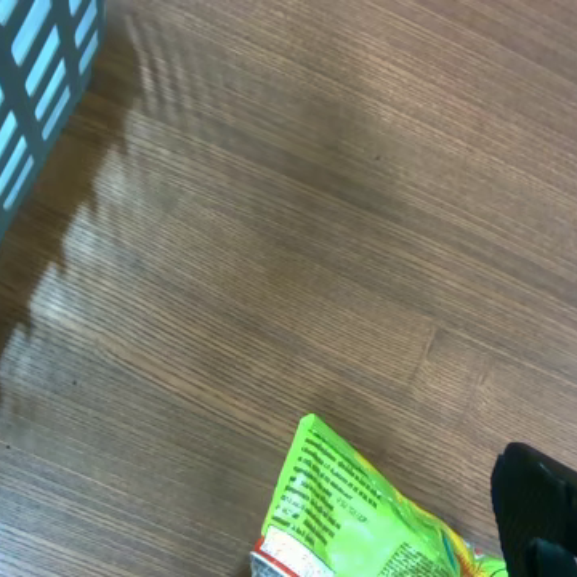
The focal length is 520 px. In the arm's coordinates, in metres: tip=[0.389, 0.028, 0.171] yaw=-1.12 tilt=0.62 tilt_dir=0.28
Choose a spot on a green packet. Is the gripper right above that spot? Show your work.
Green packet: at (343, 528)
Spot straight below the gripper: (194, 408)
Offset right in the image ~ 0.072 m
Offset up in the image ~ -0.055 m
Image right, in the arm's axes = (cos(yaw), sin(yaw)) = (cos(-1.12), sin(-1.12)) = (0.436, -0.900)
Image up, in the arm's axes = (-sin(yaw), cos(yaw)) = (0.900, 0.436)
Move = offset right * image right + offset up * image up = 0.072 * (0.436, -0.900) + (-0.055) * (0.900, 0.436) = (-0.018, -0.089) m
New position = tip + move = (0.389, 0.028) + (-0.018, -0.089) = (0.371, -0.061) m
Distance to move = sqrt((-0.018)**2 + (-0.089)**2) = 0.091 m
Lined up (within 0.02 m)? 0.091 >= 0.02, so no
